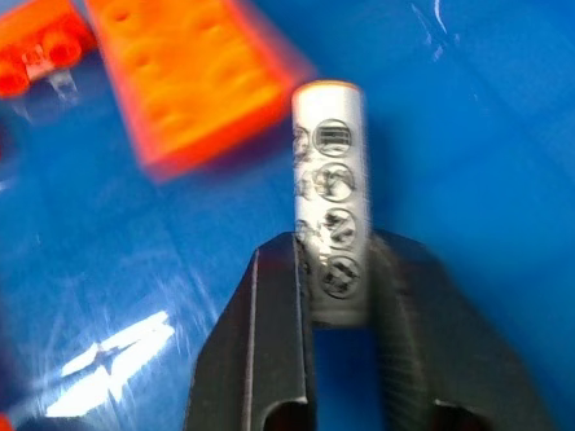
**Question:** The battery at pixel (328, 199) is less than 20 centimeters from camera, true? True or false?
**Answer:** True

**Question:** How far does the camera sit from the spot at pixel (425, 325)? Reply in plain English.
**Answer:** The z-distance from the camera to the spot at pixel (425, 325) is 7.0 centimeters.

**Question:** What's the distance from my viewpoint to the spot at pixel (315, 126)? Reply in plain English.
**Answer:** The distance from the camera to the spot at pixel (315, 126) is 9.8 centimeters.

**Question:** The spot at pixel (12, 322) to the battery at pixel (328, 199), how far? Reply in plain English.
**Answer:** The spot at pixel (12, 322) and the battery at pixel (328, 199) are 8.4 centimeters apart.

